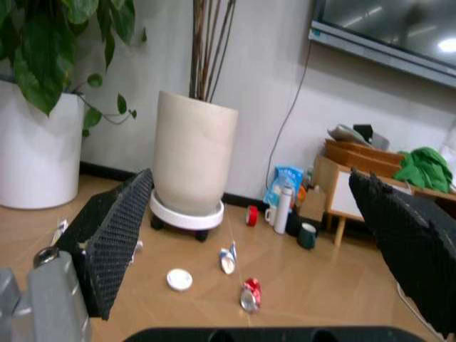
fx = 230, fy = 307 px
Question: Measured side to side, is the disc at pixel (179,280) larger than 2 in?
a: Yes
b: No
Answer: a

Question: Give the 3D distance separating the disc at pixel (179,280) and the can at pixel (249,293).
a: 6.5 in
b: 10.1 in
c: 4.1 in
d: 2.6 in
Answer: b

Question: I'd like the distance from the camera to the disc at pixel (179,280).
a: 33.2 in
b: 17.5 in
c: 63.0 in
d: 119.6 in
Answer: a

